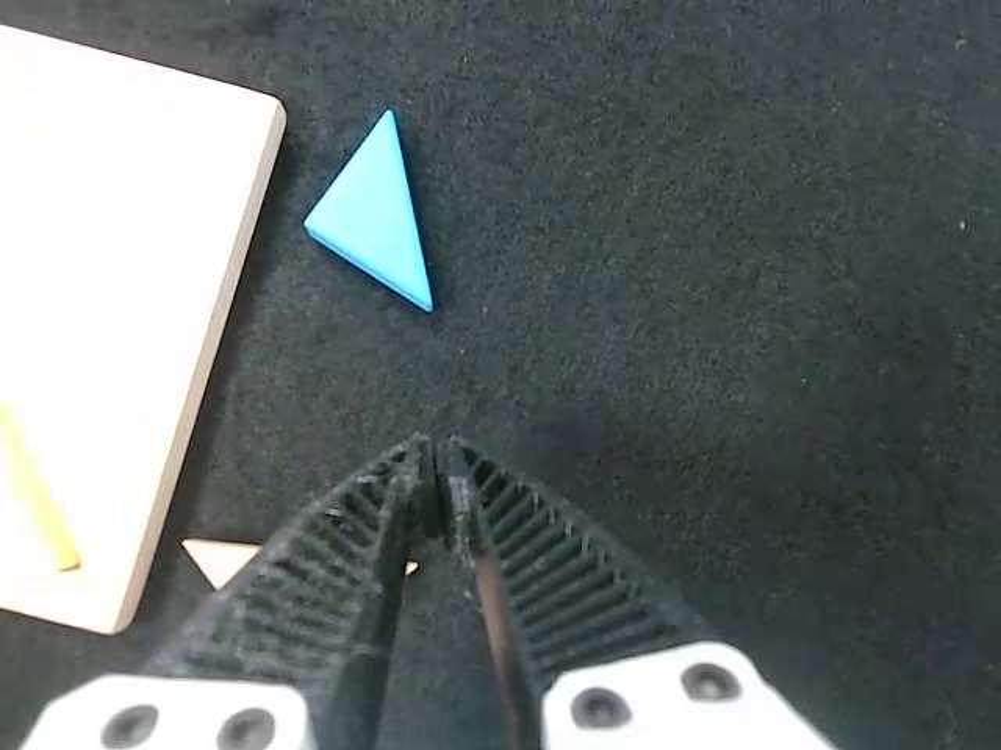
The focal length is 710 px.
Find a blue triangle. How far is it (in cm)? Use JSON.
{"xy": [363, 219], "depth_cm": 15.9}
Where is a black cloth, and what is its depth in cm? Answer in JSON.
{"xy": [710, 219], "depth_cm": 17.3}
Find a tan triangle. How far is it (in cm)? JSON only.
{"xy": [221, 561], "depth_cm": 14.8}
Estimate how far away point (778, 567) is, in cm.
16.1
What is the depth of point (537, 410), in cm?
16.3
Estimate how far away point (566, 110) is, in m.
0.175
